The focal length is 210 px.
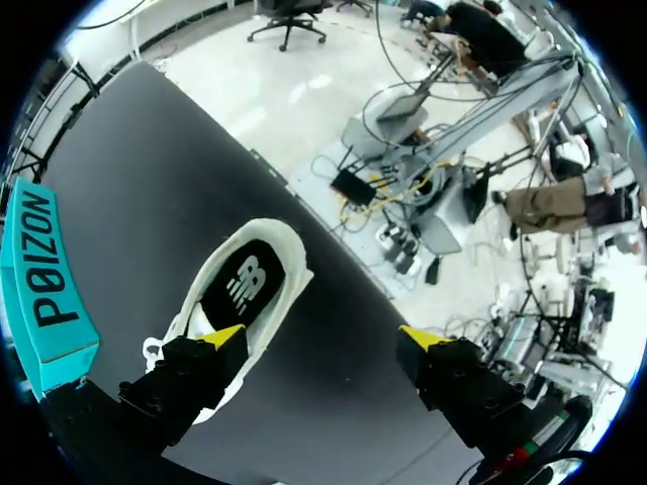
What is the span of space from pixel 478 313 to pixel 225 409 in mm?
1604

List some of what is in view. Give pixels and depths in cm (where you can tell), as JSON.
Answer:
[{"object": "shoe", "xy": [265, 265], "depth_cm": 20.5}, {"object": "teal box", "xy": [45, 293]}]

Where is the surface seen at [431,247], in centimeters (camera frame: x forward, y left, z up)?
(99.2, -54.3, 0.6)

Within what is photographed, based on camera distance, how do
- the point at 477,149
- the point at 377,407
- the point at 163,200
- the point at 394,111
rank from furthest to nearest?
1. the point at 477,149
2. the point at 394,111
3. the point at 377,407
4. the point at 163,200

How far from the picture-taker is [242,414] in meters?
0.21

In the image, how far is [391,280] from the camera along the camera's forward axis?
97.3 cm

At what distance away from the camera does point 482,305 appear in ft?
3.96

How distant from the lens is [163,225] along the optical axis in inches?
8.82

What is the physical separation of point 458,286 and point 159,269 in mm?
1458

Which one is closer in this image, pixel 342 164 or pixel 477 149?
pixel 342 164

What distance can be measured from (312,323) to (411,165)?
93.8 cm

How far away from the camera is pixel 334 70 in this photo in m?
1.19

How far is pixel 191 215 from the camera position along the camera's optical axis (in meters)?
0.23

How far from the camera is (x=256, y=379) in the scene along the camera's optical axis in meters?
0.23

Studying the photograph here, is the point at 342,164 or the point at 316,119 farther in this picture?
the point at 316,119

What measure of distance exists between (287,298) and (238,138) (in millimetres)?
1159

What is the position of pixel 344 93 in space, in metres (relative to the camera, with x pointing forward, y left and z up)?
(1.172, -0.135, 1.052)

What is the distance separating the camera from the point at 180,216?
0.755 feet
